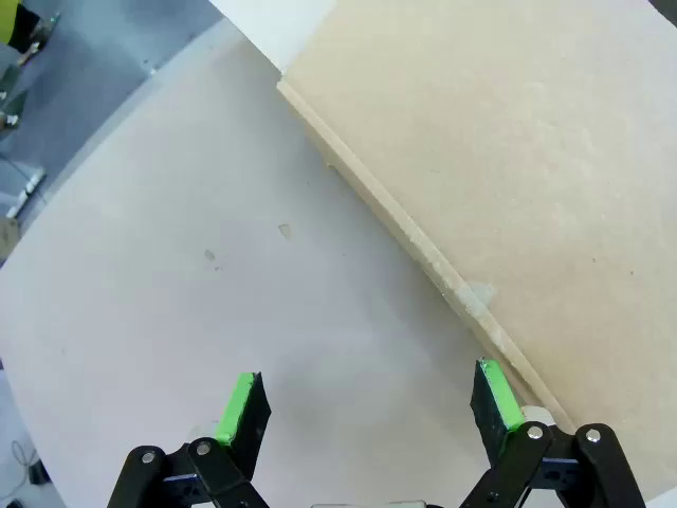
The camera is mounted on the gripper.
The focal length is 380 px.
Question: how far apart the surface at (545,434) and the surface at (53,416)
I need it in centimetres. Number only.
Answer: 41.1

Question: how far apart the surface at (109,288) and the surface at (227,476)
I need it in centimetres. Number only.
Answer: 26.4

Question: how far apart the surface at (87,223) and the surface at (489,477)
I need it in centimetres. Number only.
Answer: 35.8

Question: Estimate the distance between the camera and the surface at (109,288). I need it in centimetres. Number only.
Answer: 28.5

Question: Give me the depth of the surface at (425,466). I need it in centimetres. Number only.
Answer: 22.3

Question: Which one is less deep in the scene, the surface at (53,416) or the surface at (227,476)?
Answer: surface at (227,476)

